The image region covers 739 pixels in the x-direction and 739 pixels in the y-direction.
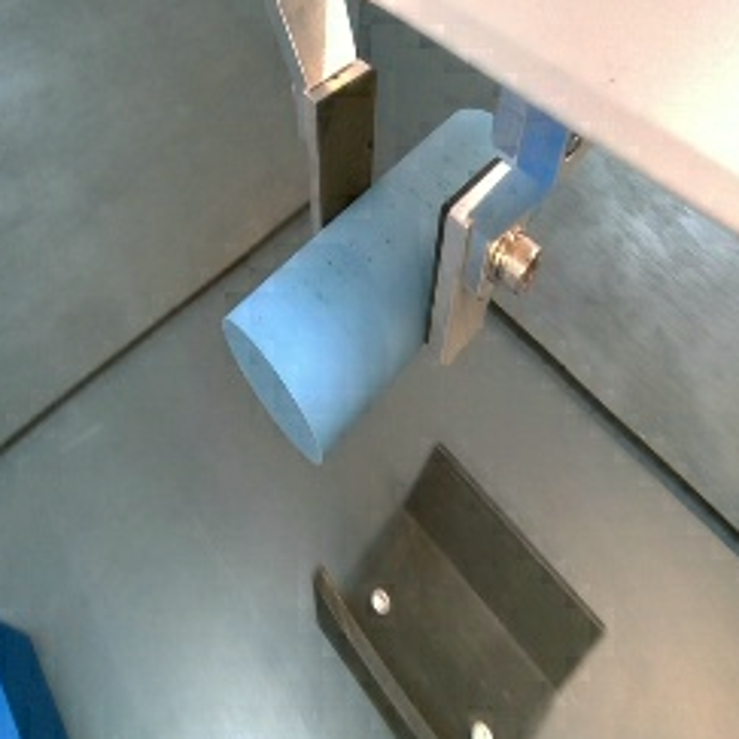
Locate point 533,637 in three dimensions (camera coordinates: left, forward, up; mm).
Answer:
(-95, 275, -116)

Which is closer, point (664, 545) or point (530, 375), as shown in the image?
point (664, 545)

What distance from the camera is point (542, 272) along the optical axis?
1.209ft

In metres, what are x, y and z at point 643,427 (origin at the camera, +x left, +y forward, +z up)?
(-0.195, 0.339, -0.031)

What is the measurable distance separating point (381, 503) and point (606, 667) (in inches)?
6.01

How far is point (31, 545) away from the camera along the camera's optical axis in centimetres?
29.2

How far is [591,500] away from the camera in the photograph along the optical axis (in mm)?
328

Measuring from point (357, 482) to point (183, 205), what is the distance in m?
0.207

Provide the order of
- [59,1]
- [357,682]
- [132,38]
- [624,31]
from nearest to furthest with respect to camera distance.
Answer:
[624,31], [357,682], [59,1], [132,38]

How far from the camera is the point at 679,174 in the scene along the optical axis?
63 mm

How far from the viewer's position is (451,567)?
0.971 feet

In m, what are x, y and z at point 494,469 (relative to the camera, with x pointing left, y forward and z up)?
(-0.087, 0.333, -0.052)

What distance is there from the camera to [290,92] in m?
0.403

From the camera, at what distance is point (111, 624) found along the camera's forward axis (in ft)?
0.907

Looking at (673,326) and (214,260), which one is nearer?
(673,326)

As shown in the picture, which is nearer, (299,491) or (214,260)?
(299,491)

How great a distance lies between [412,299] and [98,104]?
11.76 inches

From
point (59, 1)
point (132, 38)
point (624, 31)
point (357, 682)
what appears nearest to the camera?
point (624, 31)

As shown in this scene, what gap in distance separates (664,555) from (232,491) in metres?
0.288

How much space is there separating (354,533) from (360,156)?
205 mm

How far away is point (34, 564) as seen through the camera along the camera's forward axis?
28.8 cm

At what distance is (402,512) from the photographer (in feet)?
1.014

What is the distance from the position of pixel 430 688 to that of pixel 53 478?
10.28 inches
